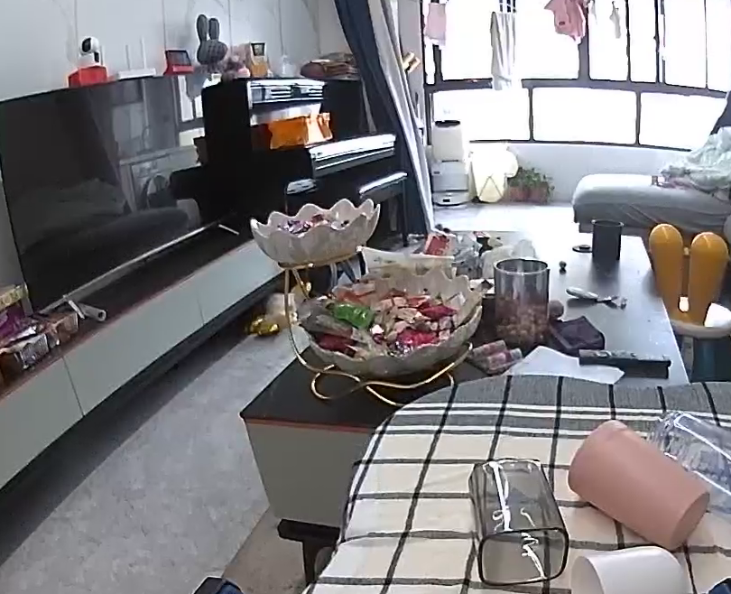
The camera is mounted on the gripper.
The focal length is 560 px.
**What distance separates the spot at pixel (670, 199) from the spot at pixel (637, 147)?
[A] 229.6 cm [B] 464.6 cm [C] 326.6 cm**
A

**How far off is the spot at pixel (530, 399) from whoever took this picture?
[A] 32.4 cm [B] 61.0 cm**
B

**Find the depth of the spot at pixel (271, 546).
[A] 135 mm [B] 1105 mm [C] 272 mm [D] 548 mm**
B

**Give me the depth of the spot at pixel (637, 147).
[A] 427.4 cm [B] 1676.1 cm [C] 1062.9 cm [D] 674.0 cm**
A

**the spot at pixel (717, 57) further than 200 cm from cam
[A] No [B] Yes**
B

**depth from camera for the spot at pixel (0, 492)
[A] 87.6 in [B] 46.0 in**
B

